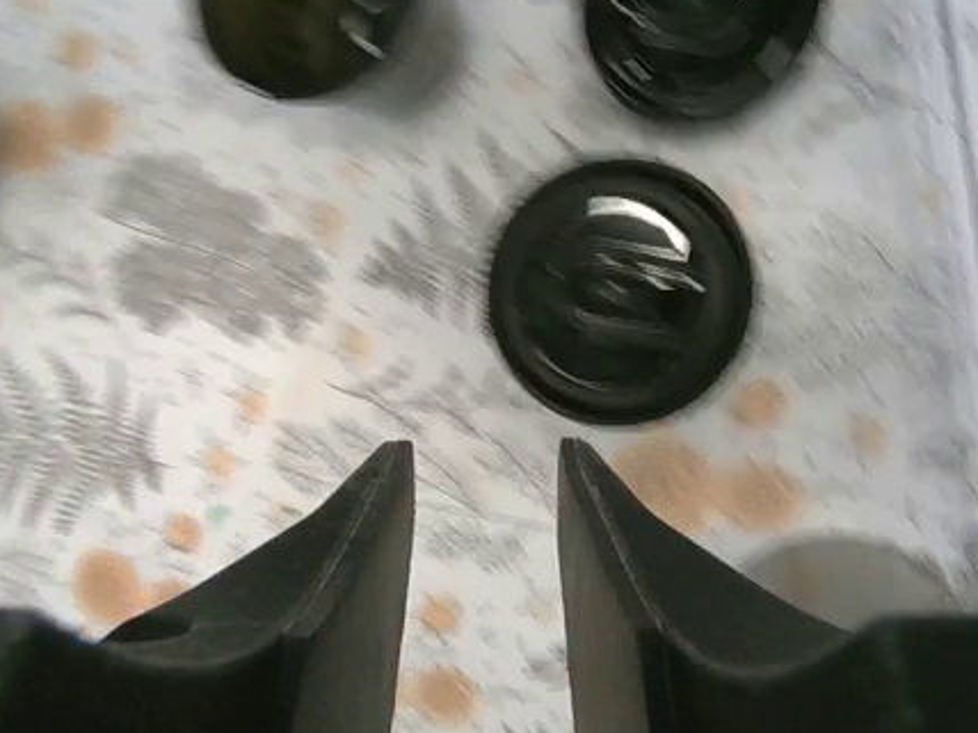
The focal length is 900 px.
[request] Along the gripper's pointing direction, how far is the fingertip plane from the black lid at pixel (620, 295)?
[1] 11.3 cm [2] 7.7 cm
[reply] [1] 11.3 cm
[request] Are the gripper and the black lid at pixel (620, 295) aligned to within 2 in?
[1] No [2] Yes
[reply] [1] No
